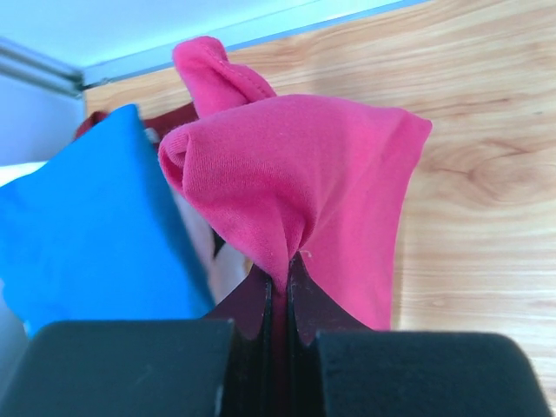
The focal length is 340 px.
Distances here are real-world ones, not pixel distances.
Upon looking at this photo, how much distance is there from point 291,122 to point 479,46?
234 millimetres

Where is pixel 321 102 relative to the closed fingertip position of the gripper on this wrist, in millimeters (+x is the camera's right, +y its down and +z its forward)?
(19, -70, 6)

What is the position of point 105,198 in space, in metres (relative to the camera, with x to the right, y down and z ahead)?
(-0.141, -0.010, 0.267)

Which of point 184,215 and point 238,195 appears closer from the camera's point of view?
point 238,195

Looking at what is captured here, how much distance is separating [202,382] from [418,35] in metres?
0.33

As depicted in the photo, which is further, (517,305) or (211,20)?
(211,20)

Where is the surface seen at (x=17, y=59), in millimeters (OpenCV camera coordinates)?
(-306, -174, 386)

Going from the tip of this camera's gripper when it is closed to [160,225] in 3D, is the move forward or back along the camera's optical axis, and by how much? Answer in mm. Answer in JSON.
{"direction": "forward", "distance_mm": 103}

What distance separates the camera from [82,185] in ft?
0.90

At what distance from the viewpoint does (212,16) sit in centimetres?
35.0

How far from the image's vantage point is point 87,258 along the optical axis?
0.28 m

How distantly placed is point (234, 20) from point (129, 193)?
223mm

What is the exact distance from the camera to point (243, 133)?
0.12 metres

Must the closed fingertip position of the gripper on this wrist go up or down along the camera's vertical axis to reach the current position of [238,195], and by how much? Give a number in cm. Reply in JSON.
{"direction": "up", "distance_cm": 2.6}

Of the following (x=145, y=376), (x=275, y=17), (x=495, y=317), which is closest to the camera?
(x=145, y=376)

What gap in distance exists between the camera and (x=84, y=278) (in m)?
0.28

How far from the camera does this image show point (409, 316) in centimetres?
29.9

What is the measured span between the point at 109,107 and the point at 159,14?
134mm

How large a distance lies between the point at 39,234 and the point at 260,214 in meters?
0.27

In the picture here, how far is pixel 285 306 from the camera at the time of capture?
0.09 metres

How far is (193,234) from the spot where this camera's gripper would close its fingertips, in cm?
14.5

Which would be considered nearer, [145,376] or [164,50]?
[145,376]

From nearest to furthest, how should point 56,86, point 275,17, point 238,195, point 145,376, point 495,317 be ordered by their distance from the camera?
point 145,376, point 238,195, point 495,317, point 275,17, point 56,86

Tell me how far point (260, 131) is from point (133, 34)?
344 millimetres

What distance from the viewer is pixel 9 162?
1.283 feet

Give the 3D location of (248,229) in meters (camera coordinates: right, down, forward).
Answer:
(-0.011, 0.006, 0.108)

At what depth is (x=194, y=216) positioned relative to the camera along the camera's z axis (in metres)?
0.28
